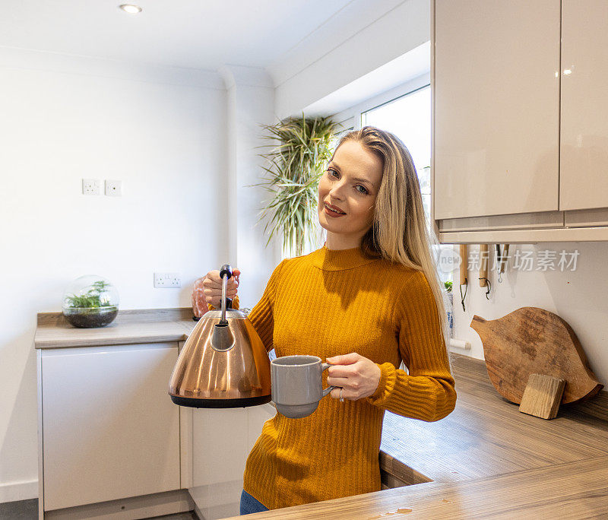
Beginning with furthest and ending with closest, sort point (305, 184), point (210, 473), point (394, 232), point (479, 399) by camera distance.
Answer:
point (305, 184) > point (210, 473) > point (479, 399) > point (394, 232)

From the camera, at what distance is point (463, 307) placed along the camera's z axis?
2.04 m

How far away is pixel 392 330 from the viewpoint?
113 cm

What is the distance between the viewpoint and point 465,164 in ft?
4.75

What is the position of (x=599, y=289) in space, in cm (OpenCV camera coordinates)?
(77, 8, 151)

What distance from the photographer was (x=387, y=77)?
247 cm

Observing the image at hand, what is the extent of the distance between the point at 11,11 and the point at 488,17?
2083 millimetres

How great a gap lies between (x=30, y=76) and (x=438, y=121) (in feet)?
7.71

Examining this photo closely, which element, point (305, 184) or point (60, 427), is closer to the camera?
point (60, 427)

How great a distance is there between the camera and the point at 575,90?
3.78 feet

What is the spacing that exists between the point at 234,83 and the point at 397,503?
9.27 ft

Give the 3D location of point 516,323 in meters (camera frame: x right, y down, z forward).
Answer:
(0.62, 0.18, 1.68)

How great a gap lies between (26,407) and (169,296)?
3.01 ft

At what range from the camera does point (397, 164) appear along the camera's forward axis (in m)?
1.15

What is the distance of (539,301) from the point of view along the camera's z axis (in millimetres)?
1703

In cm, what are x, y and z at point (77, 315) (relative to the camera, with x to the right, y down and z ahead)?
(-112, 28, 287)

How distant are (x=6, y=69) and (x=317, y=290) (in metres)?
2.52

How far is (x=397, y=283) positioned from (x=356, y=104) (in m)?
1.99

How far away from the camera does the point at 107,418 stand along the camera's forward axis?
2.61 m

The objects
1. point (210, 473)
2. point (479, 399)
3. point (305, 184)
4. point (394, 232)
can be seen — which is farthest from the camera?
point (305, 184)

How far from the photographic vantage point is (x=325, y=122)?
3.17 metres

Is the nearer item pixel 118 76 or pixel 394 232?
pixel 394 232
